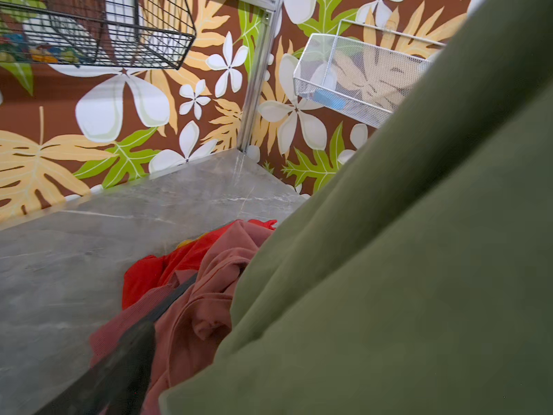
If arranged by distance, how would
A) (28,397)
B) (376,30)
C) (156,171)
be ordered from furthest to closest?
(156,171) > (376,30) > (28,397)

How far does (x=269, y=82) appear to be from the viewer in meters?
0.70

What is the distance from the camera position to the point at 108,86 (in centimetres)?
41.7

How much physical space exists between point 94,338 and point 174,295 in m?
0.09

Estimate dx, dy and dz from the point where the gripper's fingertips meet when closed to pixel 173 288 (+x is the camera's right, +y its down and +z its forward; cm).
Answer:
(-12.9, 4.6, 19.9)

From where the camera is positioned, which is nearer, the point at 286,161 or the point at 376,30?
the point at 376,30

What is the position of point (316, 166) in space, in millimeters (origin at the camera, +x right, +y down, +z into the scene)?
(121, -117, 710)

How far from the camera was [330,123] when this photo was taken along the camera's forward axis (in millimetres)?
636

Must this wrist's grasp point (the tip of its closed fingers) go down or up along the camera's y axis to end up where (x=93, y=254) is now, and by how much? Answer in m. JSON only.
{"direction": "down", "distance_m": 0.025}

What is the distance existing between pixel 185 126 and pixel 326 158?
399 mm

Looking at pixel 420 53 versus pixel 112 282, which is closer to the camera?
pixel 112 282

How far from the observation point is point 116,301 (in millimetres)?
351

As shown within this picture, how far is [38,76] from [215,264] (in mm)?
384

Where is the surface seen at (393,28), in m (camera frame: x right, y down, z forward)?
(0.241, -0.347, 0.484)

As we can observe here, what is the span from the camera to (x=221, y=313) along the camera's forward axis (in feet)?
0.72

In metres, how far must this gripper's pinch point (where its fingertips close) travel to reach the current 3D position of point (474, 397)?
0.06

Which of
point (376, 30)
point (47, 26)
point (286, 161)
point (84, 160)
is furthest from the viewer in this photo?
point (286, 161)

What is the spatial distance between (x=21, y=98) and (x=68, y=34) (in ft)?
0.38

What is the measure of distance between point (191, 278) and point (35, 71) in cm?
37.5

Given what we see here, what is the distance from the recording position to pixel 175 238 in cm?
46.2

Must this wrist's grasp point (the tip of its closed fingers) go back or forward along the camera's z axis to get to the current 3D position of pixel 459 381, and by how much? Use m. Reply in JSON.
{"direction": "back", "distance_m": 0.043}

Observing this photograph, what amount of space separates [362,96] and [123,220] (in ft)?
1.93

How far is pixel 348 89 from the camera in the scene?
0.57m

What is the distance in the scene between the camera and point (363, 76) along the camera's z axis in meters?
0.54

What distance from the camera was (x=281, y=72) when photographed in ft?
2.19

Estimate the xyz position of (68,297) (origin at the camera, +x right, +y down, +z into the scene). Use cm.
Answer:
(-30.7, 12.4, 33.4)

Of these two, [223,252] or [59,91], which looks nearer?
[223,252]
